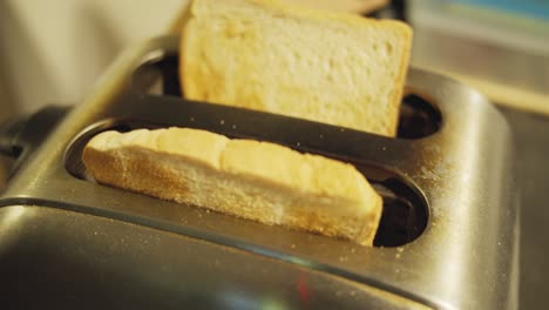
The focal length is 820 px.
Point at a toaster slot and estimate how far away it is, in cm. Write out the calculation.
Pixel: (386, 183)
Edges: (73, 141), (425, 211)
Span in the image = √((425 − 73)² + (211 − 141)²) = 359 px
Actual span ≈ 13.8 cm
Depth = focal length × actual span ÷ span in the image = 820 × 13.8 ÷ 359 = 31.5 cm
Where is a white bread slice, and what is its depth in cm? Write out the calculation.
Pixel: (239, 180)
Edges: (87, 147), (380, 208)
Span in the image = √((380 − 87)² + (208 − 147)²) = 299 px
Actual span ≈ 10.4 cm
Depth = focal length × actual span ÷ span in the image = 820 × 10.4 ÷ 299 = 28.5 cm
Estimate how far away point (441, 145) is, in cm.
31.7
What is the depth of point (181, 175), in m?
0.293
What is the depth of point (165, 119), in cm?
32.8
